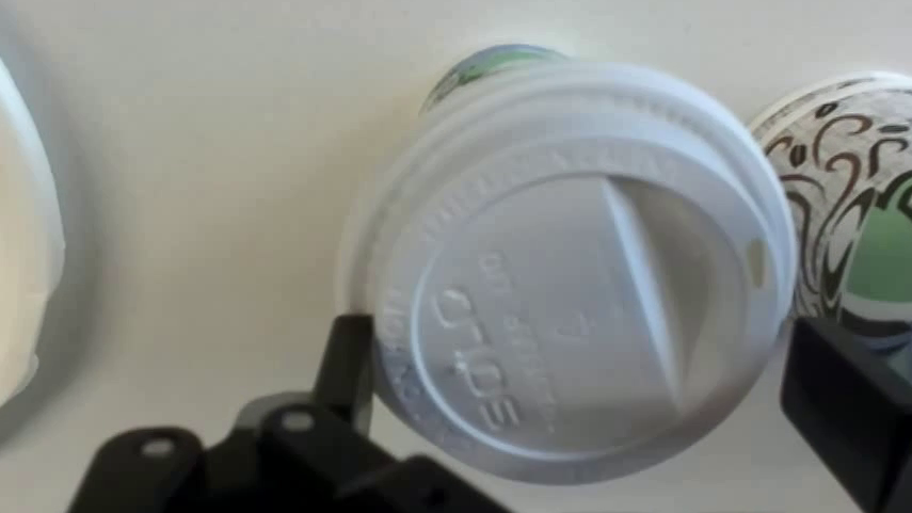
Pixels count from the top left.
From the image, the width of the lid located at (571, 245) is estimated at 8 cm.
